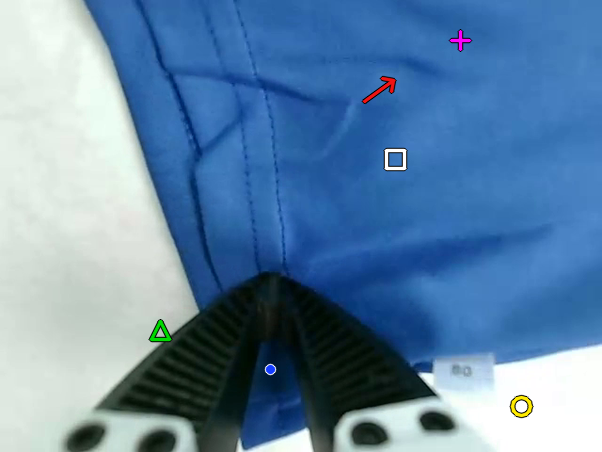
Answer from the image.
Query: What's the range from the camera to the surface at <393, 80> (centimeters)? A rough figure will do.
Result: 11cm
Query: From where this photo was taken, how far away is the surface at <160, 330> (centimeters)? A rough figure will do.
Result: 13cm
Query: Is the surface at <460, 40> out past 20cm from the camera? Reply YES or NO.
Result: NO
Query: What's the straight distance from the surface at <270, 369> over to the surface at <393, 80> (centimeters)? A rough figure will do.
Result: 9cm
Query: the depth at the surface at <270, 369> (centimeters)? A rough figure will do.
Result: 13cm
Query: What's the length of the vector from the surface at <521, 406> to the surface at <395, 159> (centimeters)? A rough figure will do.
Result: 9cm
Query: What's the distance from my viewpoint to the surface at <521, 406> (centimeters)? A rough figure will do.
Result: 13cm
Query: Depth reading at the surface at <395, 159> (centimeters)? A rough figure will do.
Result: 12cm
